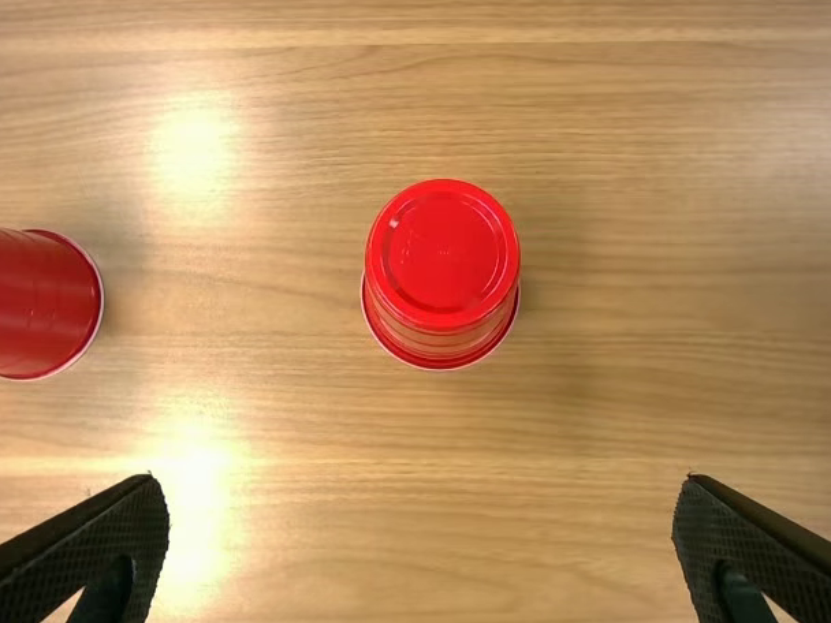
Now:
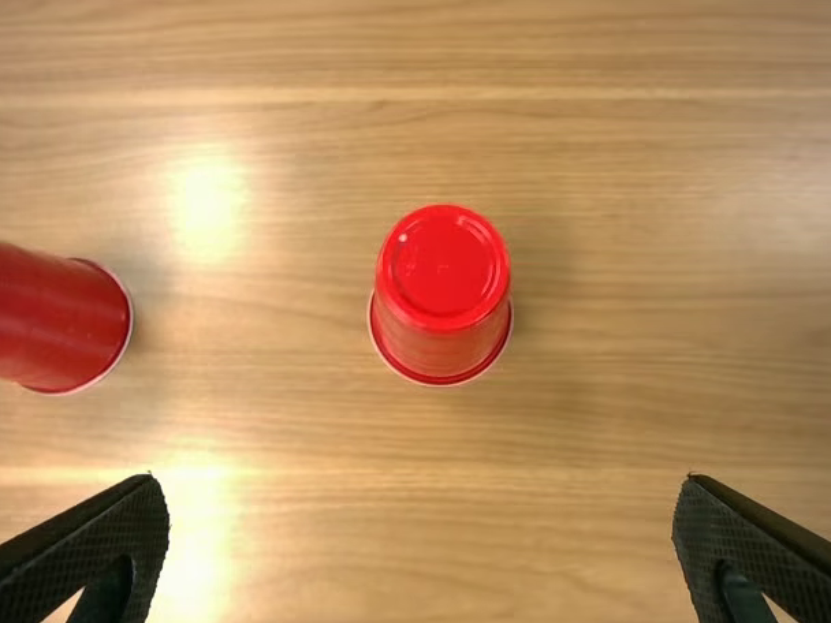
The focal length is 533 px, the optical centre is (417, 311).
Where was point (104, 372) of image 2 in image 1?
[75, 356]
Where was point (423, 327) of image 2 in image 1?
[418, 323]
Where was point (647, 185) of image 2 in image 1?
[672, 144]
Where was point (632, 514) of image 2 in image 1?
[643, 505]
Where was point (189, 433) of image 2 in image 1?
[170, 421]
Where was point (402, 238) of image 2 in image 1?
[393, 223]
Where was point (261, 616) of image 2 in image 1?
[253, 609]
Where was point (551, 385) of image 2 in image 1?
[560, 369]
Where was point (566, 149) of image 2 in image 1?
[583, 102]
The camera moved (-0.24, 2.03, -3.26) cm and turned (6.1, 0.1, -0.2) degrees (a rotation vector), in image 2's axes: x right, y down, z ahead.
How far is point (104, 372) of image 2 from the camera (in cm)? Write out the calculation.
Match in image 1: (75, 356)
Lens distortion: small
Corrected for the turn = (75, 356) rotated by (-6.1, -0.1, 0.2) degrees = (68, 413)
Shift in y = 413 - 372 = 41 px
Pixels from centre = 413 - 311 = 102 px
Depth = (focal length × move down - pixels from centre × move ahead) / shift = (533 × 2.03 - 102 × (-3.26)) / 41 = (1081.99 - (-332.52)) / 41 = 1414.51 / 41 = 34.5 cm
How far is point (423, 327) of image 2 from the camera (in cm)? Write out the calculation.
Match in image 1: (418, 323)
Lens distortion: small
Corrected for the turn = (418, 323) rotated by (-6.1, -0.1, 0.2) degrees = (417, 380)
Shift in y = 380 - 327 = 53 px
Pixels from centre = 380 - 311 = 69 px
Depth = (focal length × move down - pixels from centre × move ahead) / shift = (533 × 2.03 - 69 × (-3.26)) / 53 = (1081.99 - (-224.94)) / 53 = 1306.93 / 53 = 24.7 cm
